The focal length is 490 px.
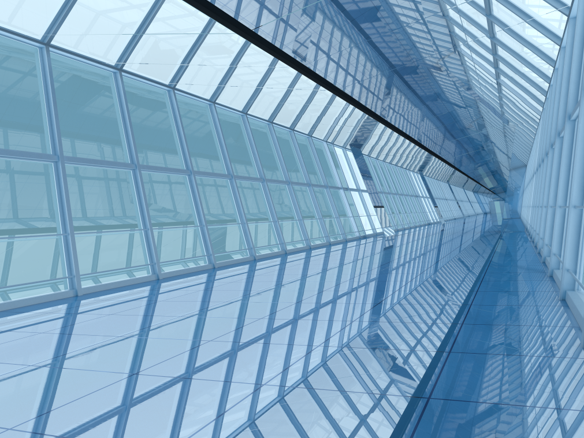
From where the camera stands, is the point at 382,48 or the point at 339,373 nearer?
the point at 339,373

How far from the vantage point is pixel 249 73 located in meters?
9.37

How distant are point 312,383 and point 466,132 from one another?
17717 mm

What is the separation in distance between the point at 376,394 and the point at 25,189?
5487 centimetres

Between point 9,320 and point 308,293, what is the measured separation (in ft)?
12.0

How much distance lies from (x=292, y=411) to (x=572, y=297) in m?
3.57

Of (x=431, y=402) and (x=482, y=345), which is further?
(x=482, y=345)

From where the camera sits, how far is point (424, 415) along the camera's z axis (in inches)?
113

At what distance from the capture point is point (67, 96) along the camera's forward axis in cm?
4989

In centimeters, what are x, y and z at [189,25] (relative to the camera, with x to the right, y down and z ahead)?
(-144, -262, 641)

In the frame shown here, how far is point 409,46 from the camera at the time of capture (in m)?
8.50

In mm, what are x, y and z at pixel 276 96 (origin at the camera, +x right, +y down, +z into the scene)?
(-391, -2938, 11870)

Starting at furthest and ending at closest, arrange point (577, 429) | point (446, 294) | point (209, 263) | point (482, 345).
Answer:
point (209, 263), point (446, 294), point (482, 345), point (577, 429)

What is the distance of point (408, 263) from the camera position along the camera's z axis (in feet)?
34.5

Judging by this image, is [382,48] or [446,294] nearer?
[446,294]

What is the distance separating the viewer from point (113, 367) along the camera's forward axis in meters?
4.10

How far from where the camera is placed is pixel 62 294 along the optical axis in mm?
8241

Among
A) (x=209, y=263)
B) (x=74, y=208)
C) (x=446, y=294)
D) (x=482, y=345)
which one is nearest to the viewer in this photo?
(x=482, y=345)

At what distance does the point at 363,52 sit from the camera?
8.30 metres

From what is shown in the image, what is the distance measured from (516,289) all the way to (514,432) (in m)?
4.32

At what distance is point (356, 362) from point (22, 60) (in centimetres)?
5834

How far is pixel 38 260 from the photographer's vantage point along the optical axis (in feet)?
164

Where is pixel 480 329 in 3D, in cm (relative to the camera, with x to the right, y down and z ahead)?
(159, 88, 460)
